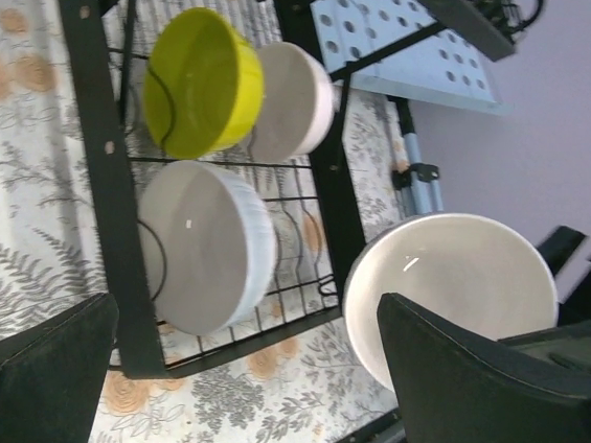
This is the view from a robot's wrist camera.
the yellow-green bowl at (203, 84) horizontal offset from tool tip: Left 42 millimetres.
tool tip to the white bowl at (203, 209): 171 millimetres.
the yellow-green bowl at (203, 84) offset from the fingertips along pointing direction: 255 millimetres.
